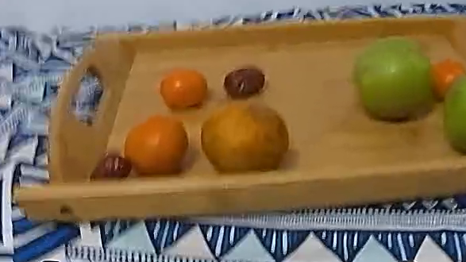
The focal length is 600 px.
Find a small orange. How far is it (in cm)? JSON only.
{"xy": [157, 142], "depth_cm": 35.3}
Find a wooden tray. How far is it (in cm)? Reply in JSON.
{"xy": [303, 55], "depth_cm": 51.6}
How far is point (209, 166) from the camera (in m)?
0.382
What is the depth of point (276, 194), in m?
0.335
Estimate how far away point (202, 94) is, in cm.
44.3
